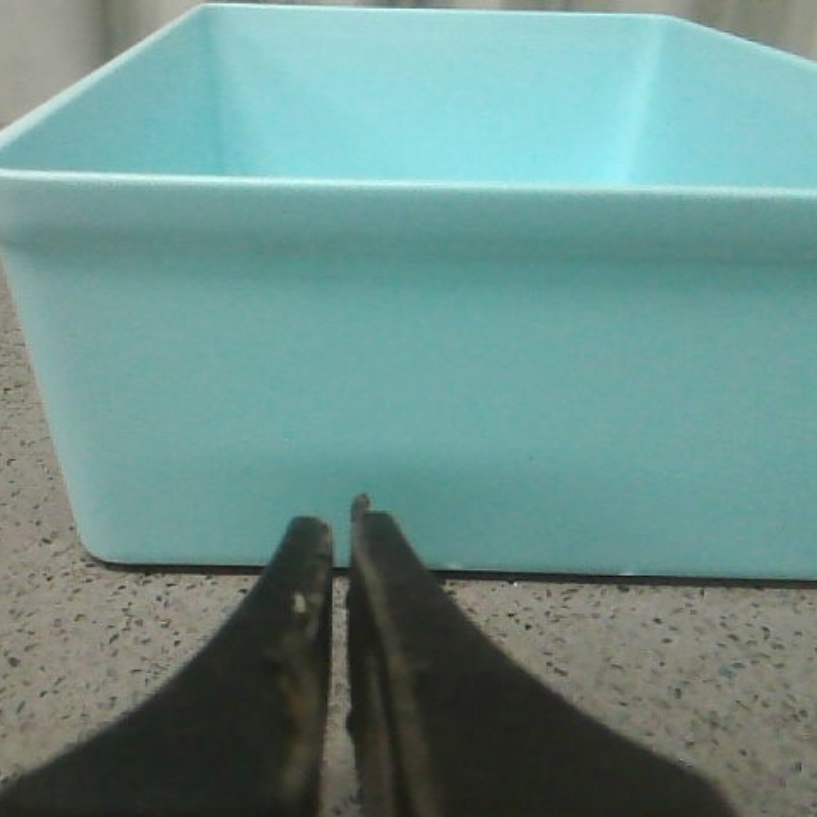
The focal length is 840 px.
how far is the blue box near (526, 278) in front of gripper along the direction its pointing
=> 6.4 centimeters
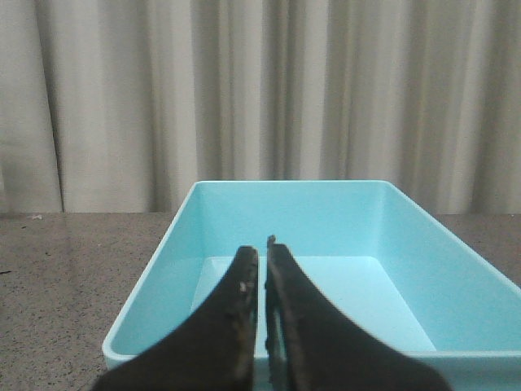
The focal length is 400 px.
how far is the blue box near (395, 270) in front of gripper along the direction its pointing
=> 28.0 centimeters
